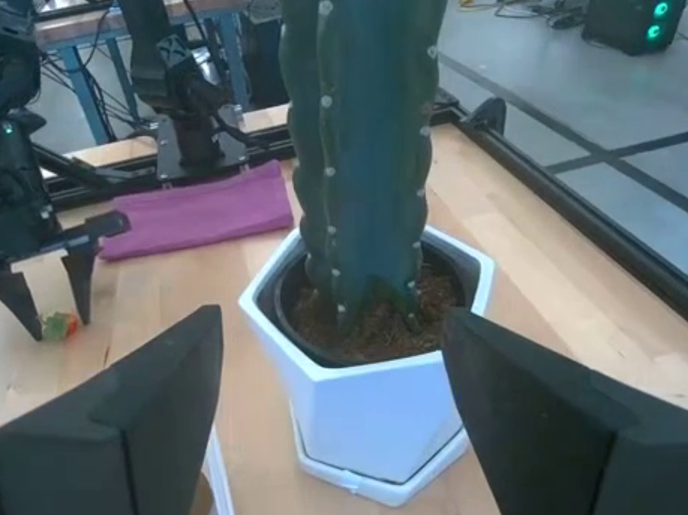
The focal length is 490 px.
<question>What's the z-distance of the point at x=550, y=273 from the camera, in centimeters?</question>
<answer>47.1</answer>
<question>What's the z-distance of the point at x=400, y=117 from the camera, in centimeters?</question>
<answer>18.7</answer>
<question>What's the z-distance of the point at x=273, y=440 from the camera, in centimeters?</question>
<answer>35.3</answer>
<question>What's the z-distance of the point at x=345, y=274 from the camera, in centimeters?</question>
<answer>24.2</answer>
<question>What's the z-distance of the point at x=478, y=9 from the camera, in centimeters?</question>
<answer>415.6</answer>
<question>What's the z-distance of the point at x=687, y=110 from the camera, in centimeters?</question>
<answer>242.5</answer>
